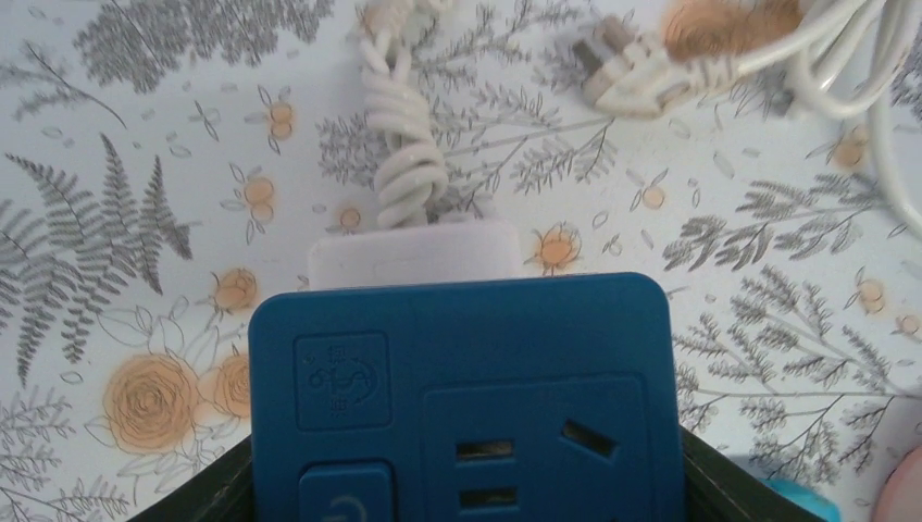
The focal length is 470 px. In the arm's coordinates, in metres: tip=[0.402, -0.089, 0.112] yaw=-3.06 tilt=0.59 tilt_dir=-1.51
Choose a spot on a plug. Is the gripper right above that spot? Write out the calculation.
Plug: at (638, 84)
Where the gripper would land: (472, 429)
Error right in the image ≈ 0.067 m
Error up in the image ≈ 0.114 m
Image right, in the arm's axes = (cos(yaw), sin(yaw)) = (cos(-3.06), sin(-3.06)) = (-0.997, -0.082)
Image up, in the arm's axes = (-sin(yaw), cos(yaw)) = (0.082, -0.997)
Move = error right × image right + error up × image up = 0.067 × (-0.997, -0.082) + 0.114 × (0.082, -0.997) = (-0.057, -0.119) m
Target = tip + move = (0.402, -0.089) + (-0.057, -0.119) = (0.345, -0.208) m
Length of the move = √((-0.057)² + (-0.119)²) = 0.132 m
Lined up (within 0.02 m)? 0.132 ≥ 0.02, so no
